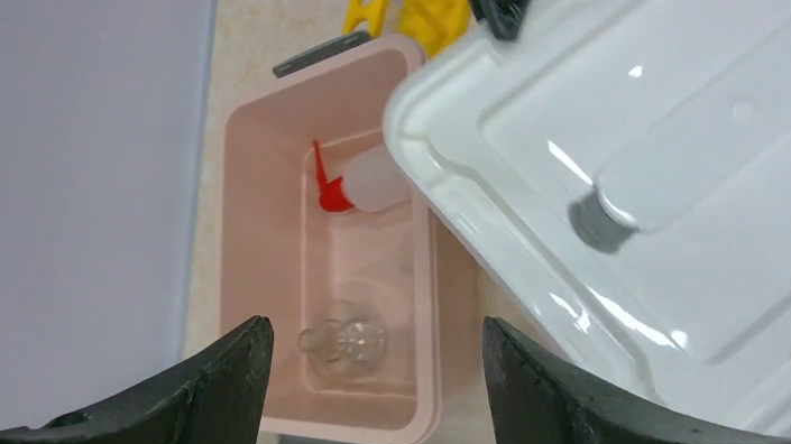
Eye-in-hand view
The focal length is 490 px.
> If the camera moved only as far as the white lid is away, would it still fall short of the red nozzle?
Yes
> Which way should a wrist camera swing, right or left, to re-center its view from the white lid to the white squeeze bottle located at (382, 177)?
Left
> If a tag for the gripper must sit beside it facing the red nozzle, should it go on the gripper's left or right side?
Left
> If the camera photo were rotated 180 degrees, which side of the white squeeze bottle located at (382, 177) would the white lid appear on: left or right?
Left
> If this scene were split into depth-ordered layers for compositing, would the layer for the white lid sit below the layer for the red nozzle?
No
